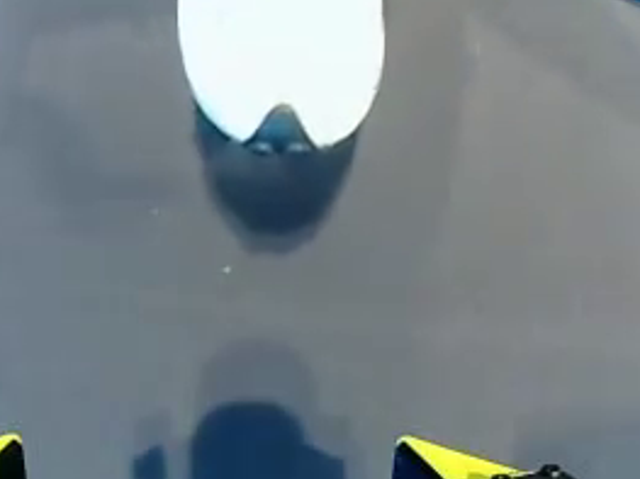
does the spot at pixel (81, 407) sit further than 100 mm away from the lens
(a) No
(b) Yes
b

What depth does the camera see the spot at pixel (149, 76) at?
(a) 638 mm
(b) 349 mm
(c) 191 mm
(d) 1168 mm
b

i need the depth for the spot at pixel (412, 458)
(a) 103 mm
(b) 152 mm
a

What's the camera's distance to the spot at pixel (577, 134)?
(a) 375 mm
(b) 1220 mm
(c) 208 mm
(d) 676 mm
a

